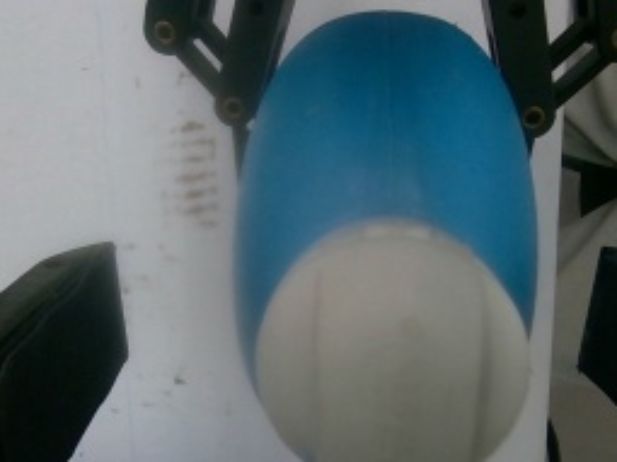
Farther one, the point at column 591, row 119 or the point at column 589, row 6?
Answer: The point at column 591, row 119.
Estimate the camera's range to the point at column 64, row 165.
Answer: 368 mm.
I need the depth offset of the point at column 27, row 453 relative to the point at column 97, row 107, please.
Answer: -295 mm.
